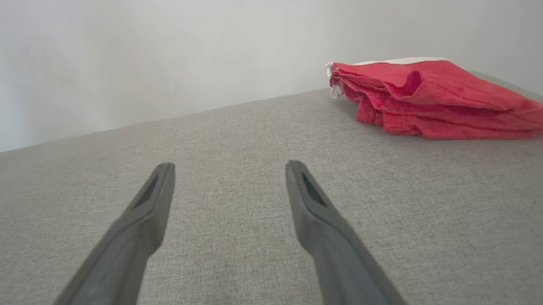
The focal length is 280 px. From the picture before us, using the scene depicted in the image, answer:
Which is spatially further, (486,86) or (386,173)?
(486,86)

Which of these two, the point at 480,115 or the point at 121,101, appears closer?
the point at 480,115

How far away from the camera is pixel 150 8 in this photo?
1.573 ft

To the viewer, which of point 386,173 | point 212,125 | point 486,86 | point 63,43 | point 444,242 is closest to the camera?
point 444,242

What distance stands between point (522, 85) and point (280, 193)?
27.15 inches

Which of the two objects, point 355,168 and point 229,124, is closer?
point 355,168

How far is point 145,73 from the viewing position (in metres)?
0.53

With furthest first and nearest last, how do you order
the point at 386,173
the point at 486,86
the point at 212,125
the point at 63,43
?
the point at 63,43, the point at 212,125, the point at 486,86, the point at 386,173

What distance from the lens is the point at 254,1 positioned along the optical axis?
0.50 meters

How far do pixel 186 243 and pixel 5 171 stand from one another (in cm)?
31.6

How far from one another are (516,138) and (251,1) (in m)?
0.43

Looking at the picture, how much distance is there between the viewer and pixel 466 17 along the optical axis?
551 millimetres

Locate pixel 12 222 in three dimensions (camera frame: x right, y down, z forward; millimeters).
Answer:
(-241, 65, 226)

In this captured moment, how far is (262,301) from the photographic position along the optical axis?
156mm

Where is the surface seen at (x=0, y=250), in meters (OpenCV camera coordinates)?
(-0.226, 0.082, 0.198)

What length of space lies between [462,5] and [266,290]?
62.5cm

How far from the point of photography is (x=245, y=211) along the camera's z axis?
211mm

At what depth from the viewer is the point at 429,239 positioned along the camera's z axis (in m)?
0.18

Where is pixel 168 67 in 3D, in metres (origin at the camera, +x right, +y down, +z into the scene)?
(-0.201, -0.169, 0.530)

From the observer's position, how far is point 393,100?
254mm

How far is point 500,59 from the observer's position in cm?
59.8

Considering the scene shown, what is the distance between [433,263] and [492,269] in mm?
30

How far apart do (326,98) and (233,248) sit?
0.27 meters
